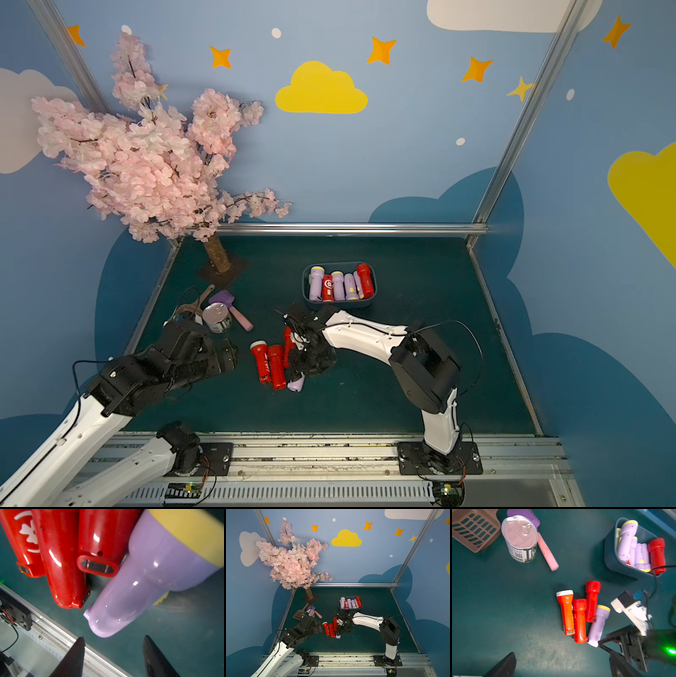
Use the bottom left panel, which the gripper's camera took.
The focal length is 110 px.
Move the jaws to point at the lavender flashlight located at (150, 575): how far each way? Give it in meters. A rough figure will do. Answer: 0.02m right, 0.06m up
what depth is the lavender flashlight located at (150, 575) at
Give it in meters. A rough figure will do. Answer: 0.06m
